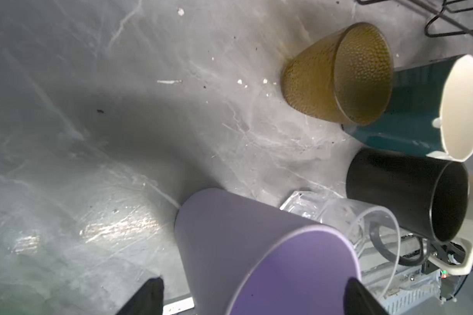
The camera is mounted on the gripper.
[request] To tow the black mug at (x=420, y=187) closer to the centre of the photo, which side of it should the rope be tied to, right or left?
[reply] left
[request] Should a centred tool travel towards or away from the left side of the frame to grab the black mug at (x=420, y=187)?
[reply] away from
